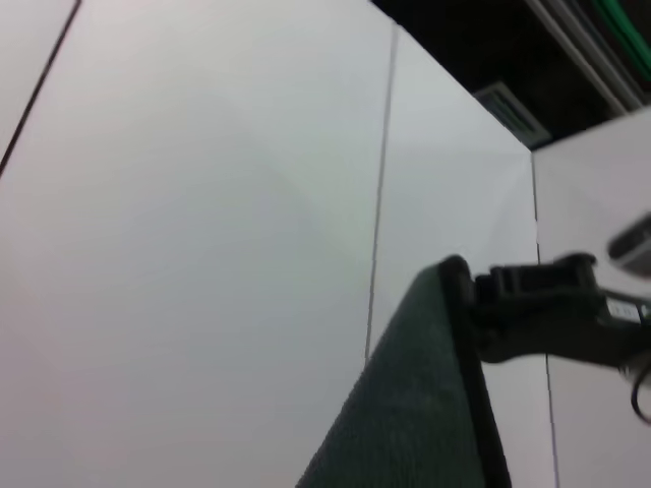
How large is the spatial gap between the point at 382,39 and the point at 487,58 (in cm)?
195.1

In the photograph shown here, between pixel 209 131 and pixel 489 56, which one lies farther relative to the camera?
pixel 489 56

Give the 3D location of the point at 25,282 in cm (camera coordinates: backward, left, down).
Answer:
(-44.2, 20.7, 2.5)

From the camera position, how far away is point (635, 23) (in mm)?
2460

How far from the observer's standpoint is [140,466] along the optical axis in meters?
0.455

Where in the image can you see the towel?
(406, 416)

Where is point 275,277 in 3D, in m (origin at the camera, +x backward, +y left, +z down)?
(-0.589, 0.042, 0.029)

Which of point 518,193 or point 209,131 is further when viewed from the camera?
point 518,193

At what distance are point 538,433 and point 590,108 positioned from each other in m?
2.357

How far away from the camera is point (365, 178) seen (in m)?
0.732

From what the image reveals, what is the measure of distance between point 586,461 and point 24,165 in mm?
734

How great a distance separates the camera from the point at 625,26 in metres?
2.449

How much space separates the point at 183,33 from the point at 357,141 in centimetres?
23.9

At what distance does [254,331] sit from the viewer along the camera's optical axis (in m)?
0.555

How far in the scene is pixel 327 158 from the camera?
696mm

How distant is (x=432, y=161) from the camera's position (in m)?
0.853

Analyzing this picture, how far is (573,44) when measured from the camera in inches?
97.77

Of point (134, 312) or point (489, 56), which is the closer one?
point (134, 312)
